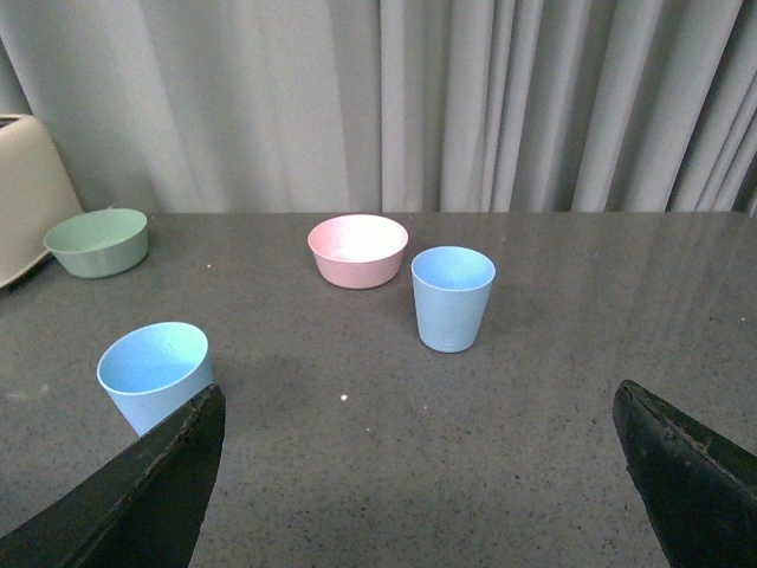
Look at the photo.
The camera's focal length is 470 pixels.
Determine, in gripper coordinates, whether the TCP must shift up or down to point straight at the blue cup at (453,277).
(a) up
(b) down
(b)
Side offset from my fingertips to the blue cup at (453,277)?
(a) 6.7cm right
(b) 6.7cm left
(a)
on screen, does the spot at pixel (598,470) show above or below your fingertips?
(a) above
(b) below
(b)
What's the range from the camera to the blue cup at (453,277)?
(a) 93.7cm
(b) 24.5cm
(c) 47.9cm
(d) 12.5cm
(c)
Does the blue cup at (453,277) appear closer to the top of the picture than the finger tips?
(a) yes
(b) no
(a)
